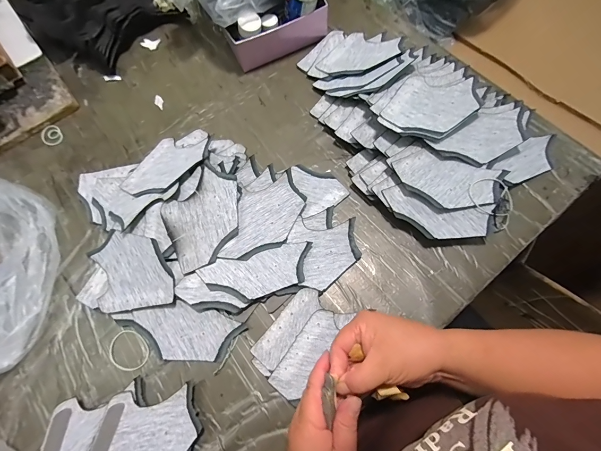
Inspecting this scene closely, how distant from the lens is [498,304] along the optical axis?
0.63 m

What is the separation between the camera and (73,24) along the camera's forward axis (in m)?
0.54

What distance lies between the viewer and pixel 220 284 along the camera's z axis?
39.1 centimetres

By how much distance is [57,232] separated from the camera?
44.5 cm

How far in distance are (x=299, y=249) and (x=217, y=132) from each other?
246 mm

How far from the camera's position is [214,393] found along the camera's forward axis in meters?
0.36

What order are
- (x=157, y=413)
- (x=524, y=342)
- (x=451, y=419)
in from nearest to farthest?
(x=451, y=419)
(x=524, y=342)
(x=157, y=413)

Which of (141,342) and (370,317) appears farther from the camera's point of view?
(141,342)

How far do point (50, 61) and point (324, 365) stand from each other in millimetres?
688

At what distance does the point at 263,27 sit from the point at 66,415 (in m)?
0.59

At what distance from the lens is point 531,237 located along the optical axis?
39.6 cm

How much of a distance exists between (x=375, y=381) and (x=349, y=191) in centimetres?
25.3

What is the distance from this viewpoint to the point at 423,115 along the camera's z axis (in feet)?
1.40

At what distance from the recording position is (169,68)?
550 mm

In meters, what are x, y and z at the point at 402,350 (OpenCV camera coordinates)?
(0.092, 0.114, 0.276)

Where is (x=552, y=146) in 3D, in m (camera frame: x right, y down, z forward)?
(0.361, -0.113, 0.436)

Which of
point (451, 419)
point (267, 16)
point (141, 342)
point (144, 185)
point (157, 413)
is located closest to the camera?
point (451, 419)

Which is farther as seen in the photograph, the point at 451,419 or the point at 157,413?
the point at 157,413

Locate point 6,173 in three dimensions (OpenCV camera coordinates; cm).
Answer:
(-47.4, -8.4, 49.1)

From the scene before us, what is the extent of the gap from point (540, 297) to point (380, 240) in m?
0.36

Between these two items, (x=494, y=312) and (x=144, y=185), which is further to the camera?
(x=494, y=312)

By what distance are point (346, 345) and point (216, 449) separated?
0.19 m

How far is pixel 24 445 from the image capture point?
350mm
